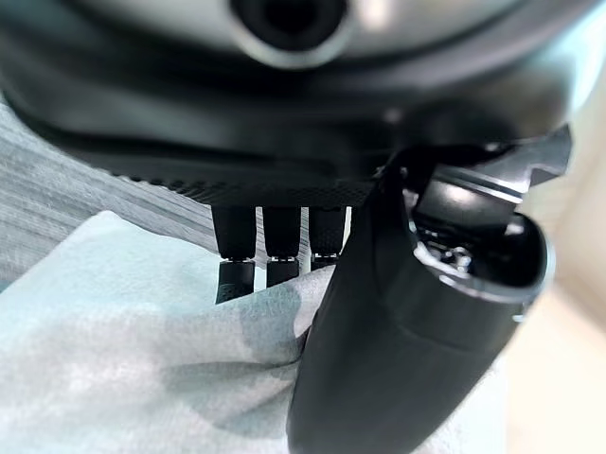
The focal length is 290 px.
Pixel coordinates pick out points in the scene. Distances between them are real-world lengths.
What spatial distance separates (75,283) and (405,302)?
161 mm

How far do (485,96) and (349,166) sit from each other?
2.7cm

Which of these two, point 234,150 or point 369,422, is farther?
point 369,422

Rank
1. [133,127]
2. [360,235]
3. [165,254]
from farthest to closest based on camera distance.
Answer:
1. [165,254]
2. [360,235]
3. [133,127]

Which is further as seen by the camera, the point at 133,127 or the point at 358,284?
the point at 358,284

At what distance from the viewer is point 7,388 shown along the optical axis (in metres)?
0.111

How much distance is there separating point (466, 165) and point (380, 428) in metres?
0.078

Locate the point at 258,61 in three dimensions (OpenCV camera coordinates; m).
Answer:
(-0.009, -0.029, 0.047)

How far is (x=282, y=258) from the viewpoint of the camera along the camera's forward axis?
5.22 inches

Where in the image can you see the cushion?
(143,370)

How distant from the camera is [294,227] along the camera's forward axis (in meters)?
0.122

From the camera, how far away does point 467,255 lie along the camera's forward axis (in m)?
0.064

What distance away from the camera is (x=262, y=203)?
0.086 m

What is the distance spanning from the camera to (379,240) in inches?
2.68

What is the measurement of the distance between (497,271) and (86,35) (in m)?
0.084

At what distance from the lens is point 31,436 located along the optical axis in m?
0.108

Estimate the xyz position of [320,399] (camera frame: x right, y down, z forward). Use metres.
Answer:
(0.001, 0.052, 0.093)

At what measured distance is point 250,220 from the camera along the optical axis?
11.3 cm
